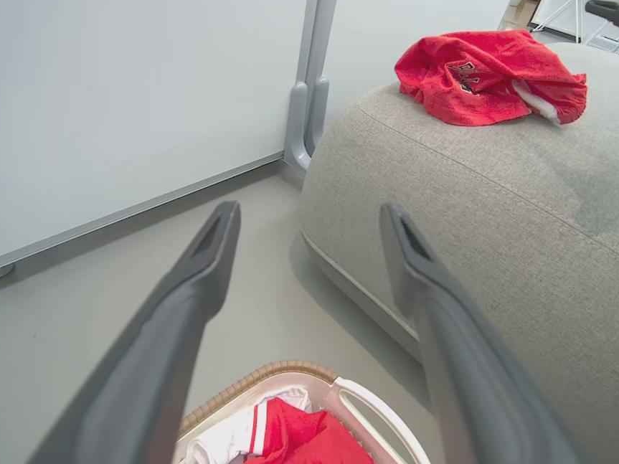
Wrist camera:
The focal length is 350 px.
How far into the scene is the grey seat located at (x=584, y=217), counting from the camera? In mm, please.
309 millimeters
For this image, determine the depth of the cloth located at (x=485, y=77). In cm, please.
39.0 centimeters
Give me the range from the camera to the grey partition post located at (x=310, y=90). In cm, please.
75.5 centimeters
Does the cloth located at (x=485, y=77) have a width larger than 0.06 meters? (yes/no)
Yes
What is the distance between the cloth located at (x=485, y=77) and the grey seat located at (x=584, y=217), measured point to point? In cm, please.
18.0 centimeters
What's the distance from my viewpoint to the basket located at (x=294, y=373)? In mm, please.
356 millimeters
